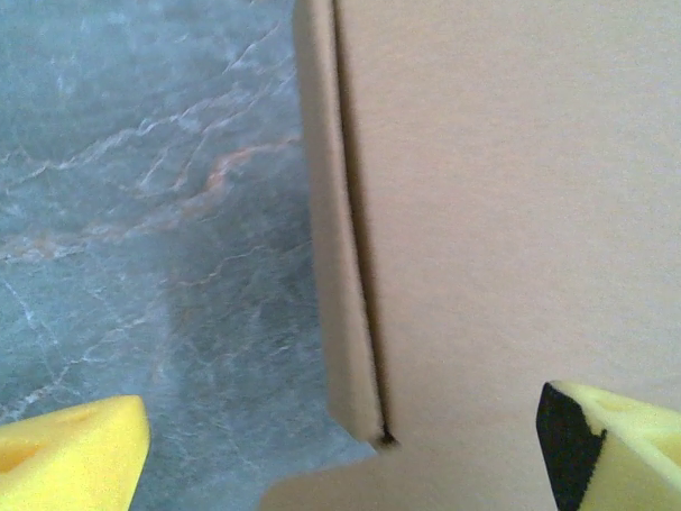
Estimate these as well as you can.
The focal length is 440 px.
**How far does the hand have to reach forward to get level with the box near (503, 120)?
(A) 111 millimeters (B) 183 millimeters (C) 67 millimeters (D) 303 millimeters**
C

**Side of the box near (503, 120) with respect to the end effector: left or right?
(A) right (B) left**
A

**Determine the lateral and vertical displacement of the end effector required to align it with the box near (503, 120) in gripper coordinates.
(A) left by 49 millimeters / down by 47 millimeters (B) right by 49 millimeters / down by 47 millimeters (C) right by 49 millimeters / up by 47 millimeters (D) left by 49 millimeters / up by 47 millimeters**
C

